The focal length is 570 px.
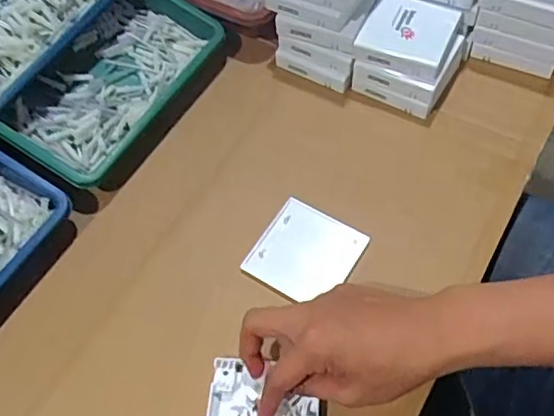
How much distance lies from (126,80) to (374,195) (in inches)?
11.40

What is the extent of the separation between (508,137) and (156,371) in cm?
40.4

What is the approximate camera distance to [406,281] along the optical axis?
19.69 inches

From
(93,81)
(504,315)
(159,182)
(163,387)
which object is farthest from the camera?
(93,81)

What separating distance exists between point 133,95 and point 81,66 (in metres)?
0.06

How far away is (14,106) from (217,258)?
260mm

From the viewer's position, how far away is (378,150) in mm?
574

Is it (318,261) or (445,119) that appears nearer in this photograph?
(318,261)

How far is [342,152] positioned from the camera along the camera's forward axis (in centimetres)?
57.2

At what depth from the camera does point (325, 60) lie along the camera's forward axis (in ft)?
1.95

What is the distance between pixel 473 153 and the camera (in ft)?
1.87

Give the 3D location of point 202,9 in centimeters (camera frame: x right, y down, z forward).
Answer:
(-8.0, -21.5, 62.1)

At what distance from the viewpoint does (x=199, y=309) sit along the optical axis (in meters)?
0.52

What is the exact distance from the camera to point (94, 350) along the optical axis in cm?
49.4

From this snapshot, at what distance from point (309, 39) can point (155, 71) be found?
17.0 cm

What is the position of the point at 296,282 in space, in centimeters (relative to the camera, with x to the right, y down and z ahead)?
(1.7, 6.5, 50.2)

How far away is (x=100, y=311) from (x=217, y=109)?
0.22 metres

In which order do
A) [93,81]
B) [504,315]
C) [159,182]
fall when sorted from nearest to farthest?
[504,315], [159,182], [93,81]

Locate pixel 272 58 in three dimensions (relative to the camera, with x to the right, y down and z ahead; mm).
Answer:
(-5, -166, 635)

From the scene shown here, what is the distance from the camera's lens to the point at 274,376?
0.41m

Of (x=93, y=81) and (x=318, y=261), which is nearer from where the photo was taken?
(x=318, y=261)

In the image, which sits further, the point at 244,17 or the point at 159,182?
the point at 244,17

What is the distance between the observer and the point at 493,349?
0.38 metres
